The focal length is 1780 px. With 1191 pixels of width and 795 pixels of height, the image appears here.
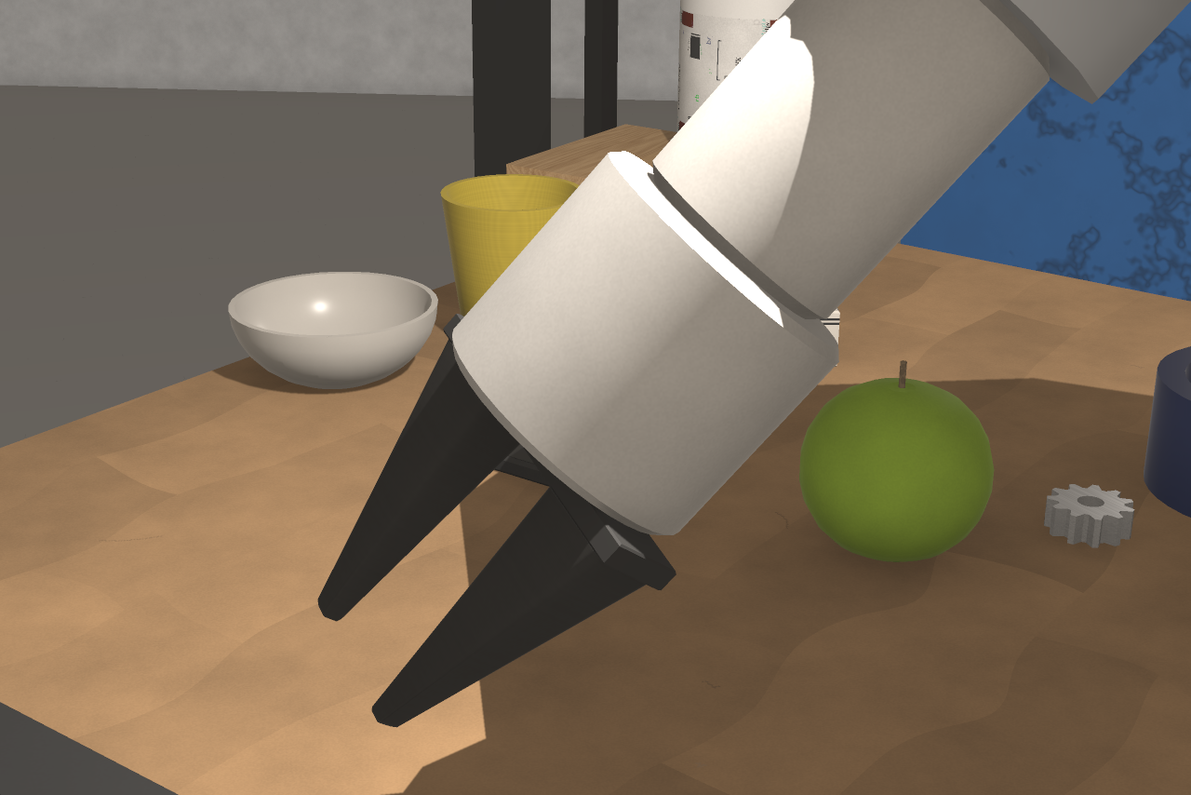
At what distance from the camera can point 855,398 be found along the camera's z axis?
663 mm

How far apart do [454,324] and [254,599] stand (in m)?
0.248

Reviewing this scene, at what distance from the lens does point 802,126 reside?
371 millimetres

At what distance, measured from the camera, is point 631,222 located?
0.375 meters

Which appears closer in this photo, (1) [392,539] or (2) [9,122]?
(1) [392,539]

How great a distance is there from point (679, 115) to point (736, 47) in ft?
0.194

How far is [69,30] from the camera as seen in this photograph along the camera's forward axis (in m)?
4.418

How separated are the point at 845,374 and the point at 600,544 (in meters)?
0.504

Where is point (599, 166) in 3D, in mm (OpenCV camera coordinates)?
(1, -51, 395)

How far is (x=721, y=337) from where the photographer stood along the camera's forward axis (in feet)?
1.221

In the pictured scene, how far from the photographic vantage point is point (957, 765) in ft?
1.806

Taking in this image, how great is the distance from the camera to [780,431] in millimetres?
800

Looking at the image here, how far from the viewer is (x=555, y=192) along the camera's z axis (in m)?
0.901

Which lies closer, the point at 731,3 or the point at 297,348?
the point at 297,348

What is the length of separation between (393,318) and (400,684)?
491mm

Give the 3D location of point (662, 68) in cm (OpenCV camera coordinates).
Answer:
(16.2, -80.3, 434.5)

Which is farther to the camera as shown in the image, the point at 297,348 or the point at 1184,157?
the point at 1184,157
